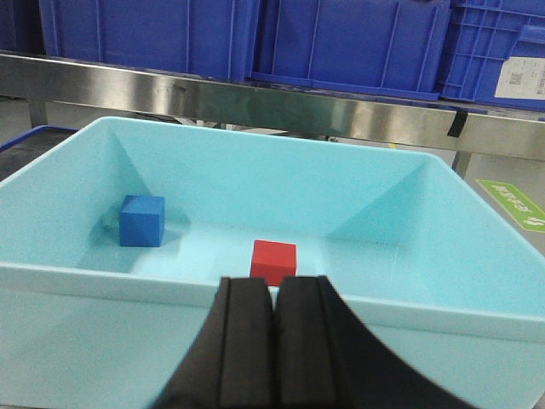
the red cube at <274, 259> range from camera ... 31.6cm
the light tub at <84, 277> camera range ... 18.0cm
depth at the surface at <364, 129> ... 62.5cm
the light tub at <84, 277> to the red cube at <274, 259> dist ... 15.9cm
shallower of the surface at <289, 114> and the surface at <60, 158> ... The surface at <60, 158>
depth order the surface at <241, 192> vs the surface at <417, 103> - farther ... The surface at <417, 103>
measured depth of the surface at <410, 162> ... 40.1cm
